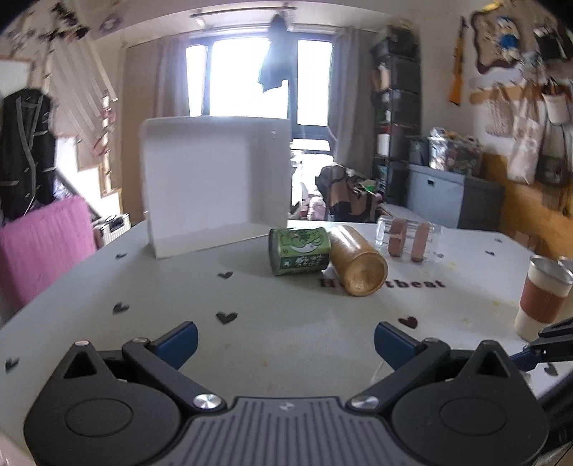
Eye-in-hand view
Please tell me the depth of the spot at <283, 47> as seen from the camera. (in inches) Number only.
56
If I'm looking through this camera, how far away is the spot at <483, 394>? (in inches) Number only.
2
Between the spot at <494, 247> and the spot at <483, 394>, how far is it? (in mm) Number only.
759
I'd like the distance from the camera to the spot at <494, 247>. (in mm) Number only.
585
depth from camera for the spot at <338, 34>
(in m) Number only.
1.87
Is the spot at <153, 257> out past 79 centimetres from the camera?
Nope.
